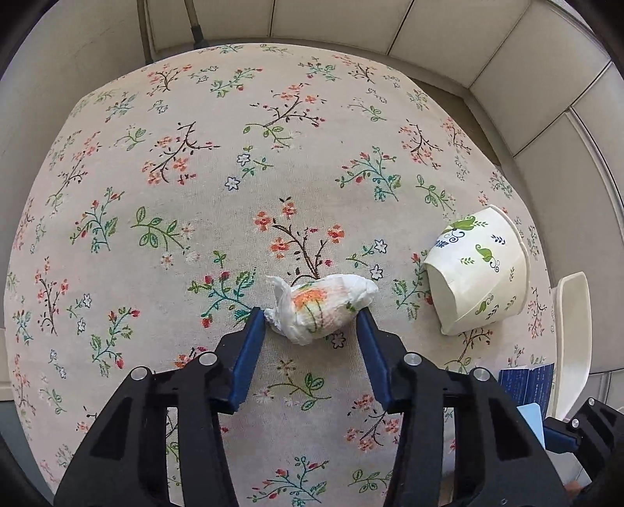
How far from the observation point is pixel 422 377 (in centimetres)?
6.6

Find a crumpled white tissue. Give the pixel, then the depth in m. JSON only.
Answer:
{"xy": [320, 304], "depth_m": 0.106}

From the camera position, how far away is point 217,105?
0.494 ft

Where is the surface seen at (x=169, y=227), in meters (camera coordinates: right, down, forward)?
(-0.085, -0.016, 0.126)

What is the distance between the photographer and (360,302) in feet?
0.367

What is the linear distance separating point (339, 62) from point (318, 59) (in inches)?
0.93

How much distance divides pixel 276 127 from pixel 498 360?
255 millimetres

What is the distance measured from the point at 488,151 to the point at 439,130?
736 millimetres

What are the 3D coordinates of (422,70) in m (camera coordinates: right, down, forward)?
(0.425, -0.704, 0.644)

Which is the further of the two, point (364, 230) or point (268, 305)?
point (364, 230)

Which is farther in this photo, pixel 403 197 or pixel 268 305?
pixel 403 197

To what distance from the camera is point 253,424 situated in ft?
0.345

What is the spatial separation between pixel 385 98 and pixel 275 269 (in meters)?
0.200

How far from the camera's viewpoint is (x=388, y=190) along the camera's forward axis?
161 mm

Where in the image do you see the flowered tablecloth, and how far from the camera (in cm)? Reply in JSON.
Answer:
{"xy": [234, 156], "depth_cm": 14.2}

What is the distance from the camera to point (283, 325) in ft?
0.352

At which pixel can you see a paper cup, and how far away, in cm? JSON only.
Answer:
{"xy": [480, 273], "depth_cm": 11.8}

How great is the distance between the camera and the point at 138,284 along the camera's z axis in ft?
0.375

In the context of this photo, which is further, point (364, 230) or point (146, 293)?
point (364, 230)

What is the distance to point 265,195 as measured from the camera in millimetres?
142
